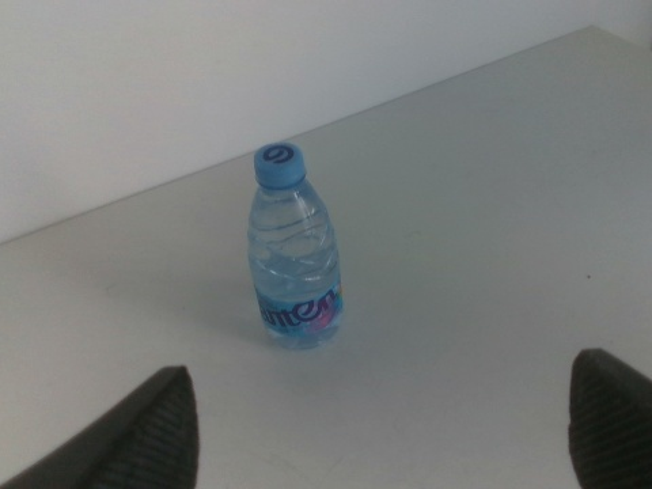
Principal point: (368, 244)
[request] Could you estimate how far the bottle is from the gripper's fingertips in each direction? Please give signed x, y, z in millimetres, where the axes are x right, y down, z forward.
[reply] (-55, -35, 289)
